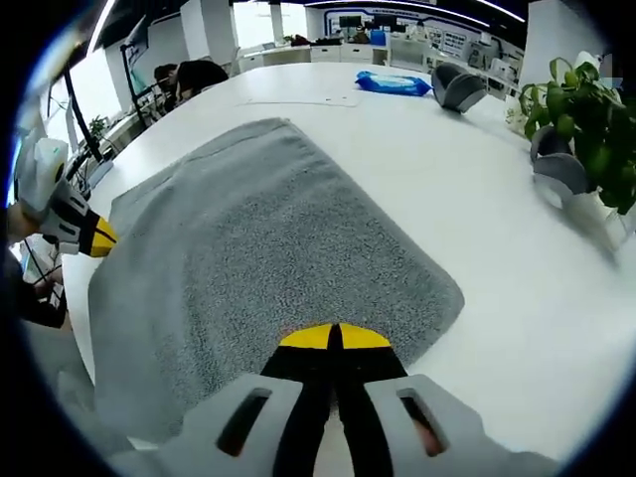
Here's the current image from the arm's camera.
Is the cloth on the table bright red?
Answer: No, the cloth is grey.
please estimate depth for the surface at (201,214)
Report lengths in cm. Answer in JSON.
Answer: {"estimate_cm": 17.9}
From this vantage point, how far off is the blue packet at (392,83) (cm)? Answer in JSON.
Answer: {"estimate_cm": 38.0}
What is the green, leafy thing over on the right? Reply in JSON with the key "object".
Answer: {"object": "plant"}
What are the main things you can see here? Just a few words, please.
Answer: Grey towel, blue packet, green plant, white table, grippers
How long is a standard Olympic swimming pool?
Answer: An Olympic swimming pool is 50 metres long.
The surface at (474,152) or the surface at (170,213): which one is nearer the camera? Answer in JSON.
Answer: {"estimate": "surface at (170,213)"}
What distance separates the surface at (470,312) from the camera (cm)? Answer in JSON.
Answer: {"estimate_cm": 11.9}
